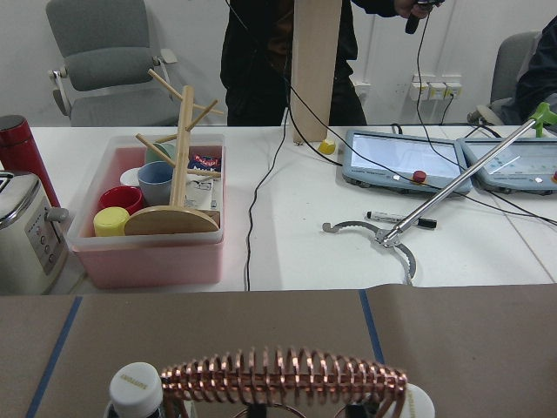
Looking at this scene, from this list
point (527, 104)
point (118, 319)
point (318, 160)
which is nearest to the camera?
point (118, 319)

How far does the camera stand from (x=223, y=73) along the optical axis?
1.363m

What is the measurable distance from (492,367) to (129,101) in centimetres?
199.0

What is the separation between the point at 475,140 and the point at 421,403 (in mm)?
1006

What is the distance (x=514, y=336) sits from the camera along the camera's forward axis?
0.535 metres

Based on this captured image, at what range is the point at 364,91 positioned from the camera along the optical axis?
8.063ft

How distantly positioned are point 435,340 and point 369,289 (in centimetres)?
10.9

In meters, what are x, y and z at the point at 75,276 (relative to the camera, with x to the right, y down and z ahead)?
(-0.358, 0.114, 0.710)

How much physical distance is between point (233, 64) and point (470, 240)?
90.4 cm

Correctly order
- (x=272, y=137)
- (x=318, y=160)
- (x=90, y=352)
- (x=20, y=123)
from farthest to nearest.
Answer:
(x=272, y=137)
(x=318, y=160)
(x=20, y=123)
(x=90, y=352)

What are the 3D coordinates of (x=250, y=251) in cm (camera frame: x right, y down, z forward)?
(-5.6, 7.8, 78.9)

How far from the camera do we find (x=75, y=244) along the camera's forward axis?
62.5 cm

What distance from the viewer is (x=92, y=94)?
6.968ft

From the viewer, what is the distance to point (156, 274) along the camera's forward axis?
68.3 cm

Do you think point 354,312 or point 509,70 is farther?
point 509,70

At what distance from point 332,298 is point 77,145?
2.748ft

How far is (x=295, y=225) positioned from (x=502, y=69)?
1260 millimetres

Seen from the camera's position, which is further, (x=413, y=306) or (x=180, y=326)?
(x=413, y=306)

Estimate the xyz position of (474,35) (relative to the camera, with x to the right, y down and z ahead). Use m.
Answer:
(1.109, -0.997, 2.285)

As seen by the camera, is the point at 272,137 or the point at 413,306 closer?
the point at 413,306

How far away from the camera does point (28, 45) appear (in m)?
2.089

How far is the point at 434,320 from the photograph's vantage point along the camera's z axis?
55.0cm

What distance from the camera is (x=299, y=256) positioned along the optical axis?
780 millimetres
